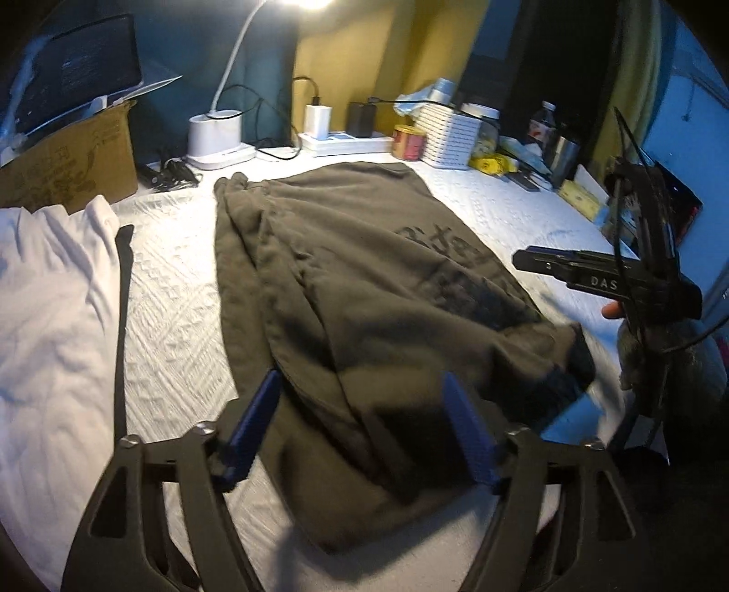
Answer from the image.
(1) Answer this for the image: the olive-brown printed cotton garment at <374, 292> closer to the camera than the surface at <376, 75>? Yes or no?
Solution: Yes
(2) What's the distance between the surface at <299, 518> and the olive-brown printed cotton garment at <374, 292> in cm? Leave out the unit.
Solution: 12.3
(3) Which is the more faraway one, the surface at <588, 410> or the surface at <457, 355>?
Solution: surface at <588, 410>
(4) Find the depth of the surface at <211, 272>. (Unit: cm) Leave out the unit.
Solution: 19.7
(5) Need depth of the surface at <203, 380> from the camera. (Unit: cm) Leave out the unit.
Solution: 13.9
